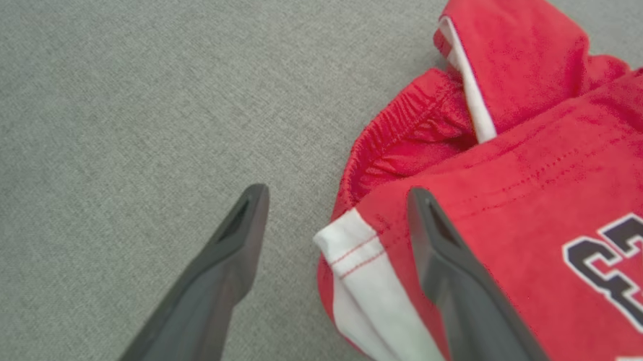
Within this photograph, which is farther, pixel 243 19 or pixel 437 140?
pixel 243 19

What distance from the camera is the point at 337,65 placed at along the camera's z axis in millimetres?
200

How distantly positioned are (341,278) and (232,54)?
0.150 m

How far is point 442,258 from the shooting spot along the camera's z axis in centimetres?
7.9

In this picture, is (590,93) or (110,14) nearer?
(590,93)

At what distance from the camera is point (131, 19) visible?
0.225 metres

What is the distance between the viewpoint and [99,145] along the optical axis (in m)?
0.188

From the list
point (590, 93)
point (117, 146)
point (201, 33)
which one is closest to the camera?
point (590, 93)

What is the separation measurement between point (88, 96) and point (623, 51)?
32.7 cm

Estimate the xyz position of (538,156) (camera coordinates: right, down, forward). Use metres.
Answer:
(0.080, -0.009, 0.125)

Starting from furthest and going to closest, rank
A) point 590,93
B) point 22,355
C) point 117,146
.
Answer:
point 117,146 → point 22,355 → point 590,93

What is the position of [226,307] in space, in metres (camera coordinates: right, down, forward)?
(-0.020, 0.027, 0.077)

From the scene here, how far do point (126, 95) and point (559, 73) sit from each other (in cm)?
21.6

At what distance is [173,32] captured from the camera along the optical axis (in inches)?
8.53

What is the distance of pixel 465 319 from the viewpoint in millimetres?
68

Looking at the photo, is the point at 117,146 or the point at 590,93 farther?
the point at 117,146

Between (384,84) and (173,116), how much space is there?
0.378ft

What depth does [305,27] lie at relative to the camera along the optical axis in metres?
0.215

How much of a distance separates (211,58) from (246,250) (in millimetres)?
155

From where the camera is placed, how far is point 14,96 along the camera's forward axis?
20.8cm

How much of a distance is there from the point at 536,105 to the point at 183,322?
14.6cm

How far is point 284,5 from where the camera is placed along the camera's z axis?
0.224 meters

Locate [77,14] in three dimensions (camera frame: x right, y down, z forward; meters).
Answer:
(-0.158, -0.107, 0.231)
